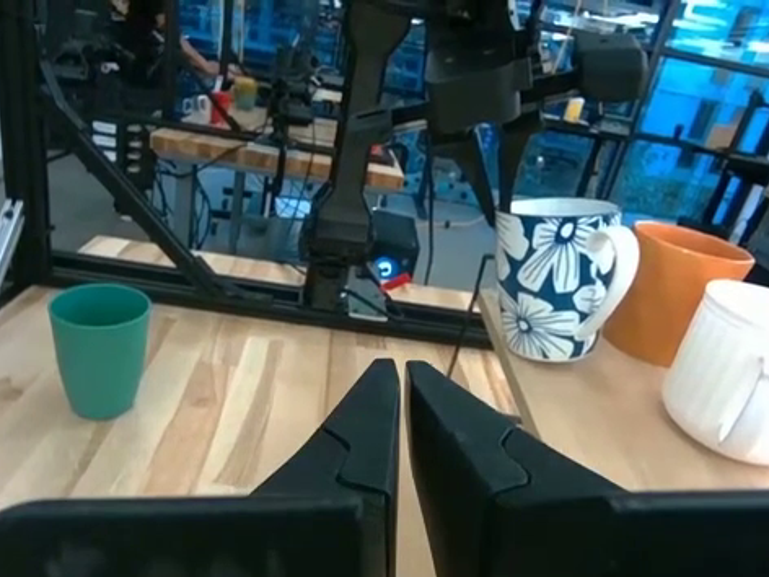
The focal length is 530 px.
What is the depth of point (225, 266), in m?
0.80
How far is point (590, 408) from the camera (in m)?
0.35
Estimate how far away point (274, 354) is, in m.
0.60
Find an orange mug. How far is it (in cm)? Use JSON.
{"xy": [688, 259], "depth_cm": 38.0}
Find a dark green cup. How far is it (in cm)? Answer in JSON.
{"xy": [101, 310], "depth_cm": 47.3}
